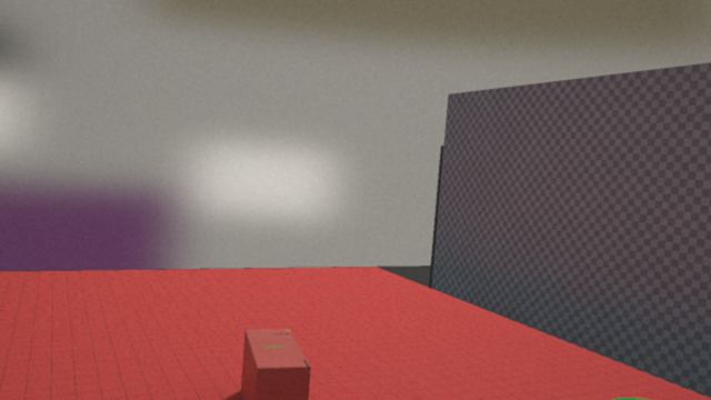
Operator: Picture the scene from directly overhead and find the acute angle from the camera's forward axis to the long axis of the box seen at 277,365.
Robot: Roughly 16°.
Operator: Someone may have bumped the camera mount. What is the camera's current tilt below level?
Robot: Roughly 3°.
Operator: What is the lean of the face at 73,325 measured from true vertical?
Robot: Roughly 90°.
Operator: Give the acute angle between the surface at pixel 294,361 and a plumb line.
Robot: Roughly 89°.
